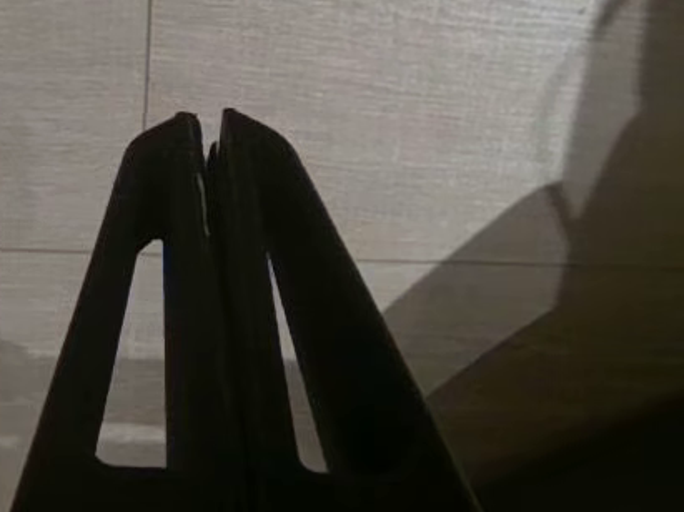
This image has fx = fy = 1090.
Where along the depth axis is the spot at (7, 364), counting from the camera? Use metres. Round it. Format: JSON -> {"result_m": 0.48}
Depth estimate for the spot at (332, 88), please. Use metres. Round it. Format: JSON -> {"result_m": 0.44}
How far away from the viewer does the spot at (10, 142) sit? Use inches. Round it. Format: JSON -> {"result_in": 17}
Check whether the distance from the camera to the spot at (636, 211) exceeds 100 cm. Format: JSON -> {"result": false}
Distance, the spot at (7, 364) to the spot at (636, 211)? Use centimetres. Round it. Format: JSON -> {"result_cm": 28}
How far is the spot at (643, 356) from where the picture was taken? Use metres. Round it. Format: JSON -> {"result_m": 0.53}
